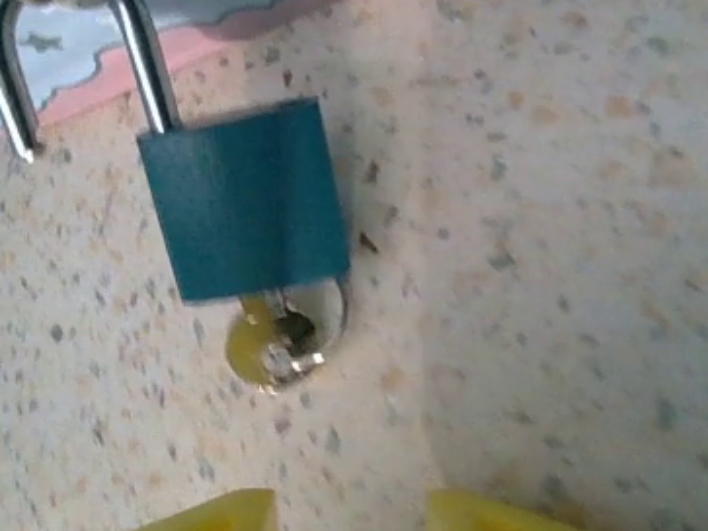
Q: Pulling the padlock @ <244, 198> toward the side edge of the photo it's farthest from: right or left?
A: right
Q: Which thirds line could the padlock @ <244, 198> reach without crossing the centre of the frame: left or right?
A: left
